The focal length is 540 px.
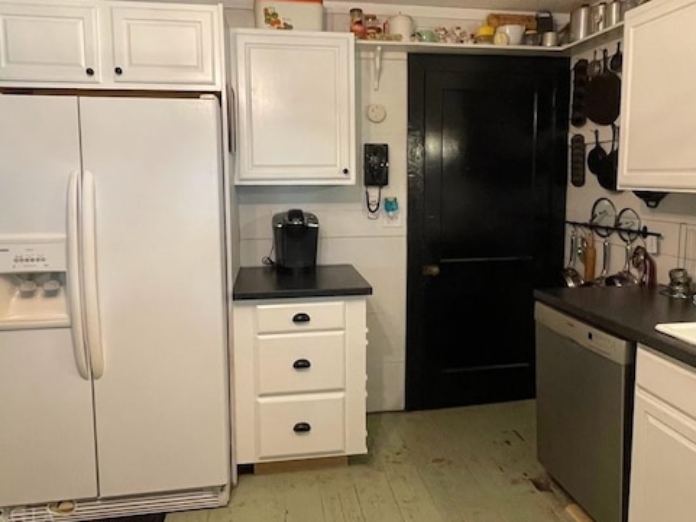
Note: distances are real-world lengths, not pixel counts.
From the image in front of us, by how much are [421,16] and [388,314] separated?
5.65 feet

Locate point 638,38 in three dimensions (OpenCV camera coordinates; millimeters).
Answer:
(1166, -893, 2069)

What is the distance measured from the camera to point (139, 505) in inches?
93.4

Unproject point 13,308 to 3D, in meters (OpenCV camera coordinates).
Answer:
(-1.31, 0.18, 2.19)

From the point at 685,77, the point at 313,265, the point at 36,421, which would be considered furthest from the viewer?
the point at 313,265

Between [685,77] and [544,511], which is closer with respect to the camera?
[685,77]

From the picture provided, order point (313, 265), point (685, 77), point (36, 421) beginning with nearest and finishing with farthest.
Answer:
point (685, 77) < point (36, 421) < point (313, 265)

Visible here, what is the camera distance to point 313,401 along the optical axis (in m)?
2.56

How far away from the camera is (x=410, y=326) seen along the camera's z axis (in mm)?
3221

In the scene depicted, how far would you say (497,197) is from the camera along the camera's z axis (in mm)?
3175

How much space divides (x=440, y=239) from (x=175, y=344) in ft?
5.31

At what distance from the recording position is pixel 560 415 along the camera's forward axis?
226 centimetres

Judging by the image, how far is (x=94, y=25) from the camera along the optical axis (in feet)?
7.00

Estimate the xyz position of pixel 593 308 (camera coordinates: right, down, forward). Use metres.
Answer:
(0.94, 0.18, 2.03)

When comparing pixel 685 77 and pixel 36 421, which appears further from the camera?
pixel 36 421

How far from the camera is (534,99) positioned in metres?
3.12

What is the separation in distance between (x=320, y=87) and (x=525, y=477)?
83.7 inches

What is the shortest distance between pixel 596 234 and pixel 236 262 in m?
1.97

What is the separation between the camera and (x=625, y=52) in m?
2.15

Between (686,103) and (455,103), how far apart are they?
4.55ft

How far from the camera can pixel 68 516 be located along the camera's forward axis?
2341 mm

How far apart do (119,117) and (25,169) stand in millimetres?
394

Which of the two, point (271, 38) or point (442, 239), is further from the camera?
point (442, 239)
